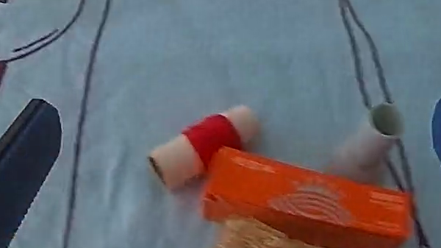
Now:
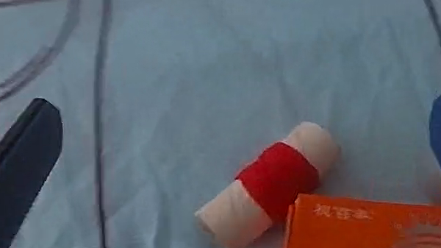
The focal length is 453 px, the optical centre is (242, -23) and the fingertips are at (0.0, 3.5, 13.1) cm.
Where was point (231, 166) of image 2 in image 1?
[180, 127]
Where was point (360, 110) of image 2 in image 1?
[283, 107]
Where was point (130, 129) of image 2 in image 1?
[109, 94]
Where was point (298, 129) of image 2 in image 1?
[233, 109]
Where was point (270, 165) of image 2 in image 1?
[208, 128]
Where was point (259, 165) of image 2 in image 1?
[200, 127]
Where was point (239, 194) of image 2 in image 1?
[182, 144]
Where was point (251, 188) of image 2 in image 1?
[191, 140]
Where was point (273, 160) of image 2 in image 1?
[211, 125]
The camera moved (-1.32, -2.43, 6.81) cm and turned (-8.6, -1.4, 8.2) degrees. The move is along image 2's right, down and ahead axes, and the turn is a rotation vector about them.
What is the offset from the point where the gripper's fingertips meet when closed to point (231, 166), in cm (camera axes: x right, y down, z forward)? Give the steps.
Same point in image 1: (180, 127)
Lens distortion: noticeable, but triangulation still works here
Without the rotation = (180, 127) rotated by (8.6, 1.4, -8.2) degrees = (210, 61)
Parallax in y = 61 − 166 = -105 px
Pixels from centre = 61 − (-23) = 84 px
Depth = (focal length × move down − pixels from centre × move ahead) / parallax = (453 × (-2.43) − 84 × 6.81) / (-105) = (-1100.79 − 572.04) / (-105) = -1672.83 / (-105) = 15.9 cm
Right of the camera ≈ -0.4 cm
Down from the camera ≈ 7.1 cm
From the fingertips = (right, down, depth) − fingertips = (-0.4, 7.1, 15.9) − (0.0, 3.5, 13.1) = (-0.4, 3.6, 2.8) cm
Would the fingertips close on that exact spot? no
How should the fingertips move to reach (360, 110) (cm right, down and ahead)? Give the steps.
Same point in image 1: (283, 107)
Lens distortion: noticeable, but triangulation still works here
Without the rotation = (283, 107) rotated by (8.6, 1.4, -8.2) degrees = (306, 29)
Parallax in y = 29 − 110 = -81 px
Pixels from centre = 29 − (-23) = 52 px
Depth = (focal length × move down − pixels from centre × move ahead) / parallax = (453 × (-2.43) − 52 × 6.81) / (-81) = (-1100.79 − 354.12) / (-81) = -1454.91 / (-81) = 18.0 cm
Right of the camera ≈ 4.9 cm
Down from the camera ≈ 5.6 cm
From the fingertips = (right, down, depth) − fingertips = (4.9, 5.6, 18.0) − (0.0, 3.5, 13.1) = (4.9, 2.1, 4.9) cm
Would the fingertips close on that exact spot? no
